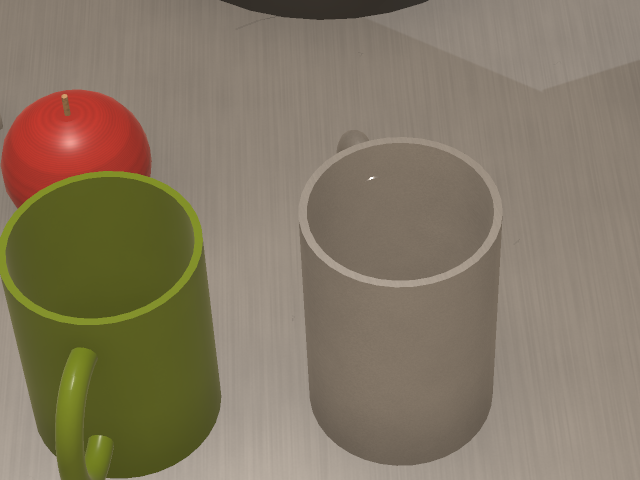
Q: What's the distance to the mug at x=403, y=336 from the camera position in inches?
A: ~26.9 inches
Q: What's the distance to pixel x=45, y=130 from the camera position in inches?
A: ~31.1 inches
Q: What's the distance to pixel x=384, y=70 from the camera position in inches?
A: ~35.0 inches
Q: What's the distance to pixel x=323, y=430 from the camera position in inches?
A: ~29.7 inches
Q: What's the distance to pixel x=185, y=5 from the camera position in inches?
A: ~36.4 inches
